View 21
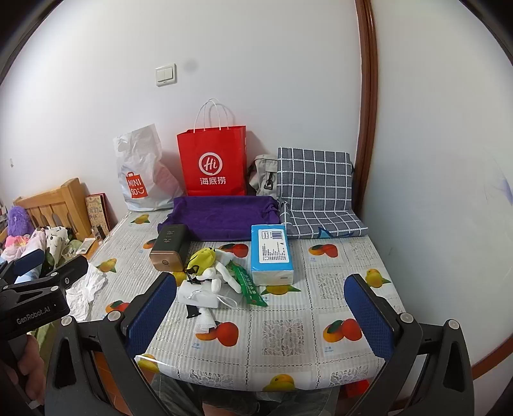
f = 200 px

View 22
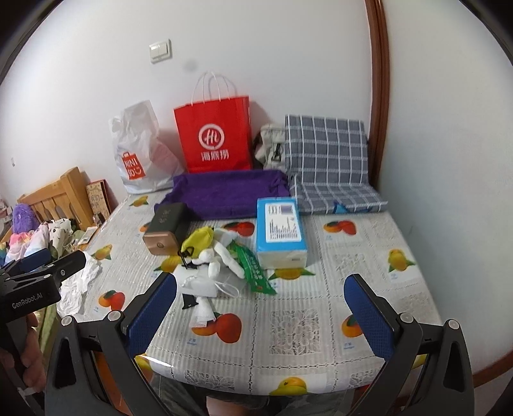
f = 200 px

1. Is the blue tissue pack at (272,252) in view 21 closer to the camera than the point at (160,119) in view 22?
yes
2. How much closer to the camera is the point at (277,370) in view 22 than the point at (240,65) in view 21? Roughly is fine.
14 inches
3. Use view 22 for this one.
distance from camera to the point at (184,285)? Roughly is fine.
11 inches
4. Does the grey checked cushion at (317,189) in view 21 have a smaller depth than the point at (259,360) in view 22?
no
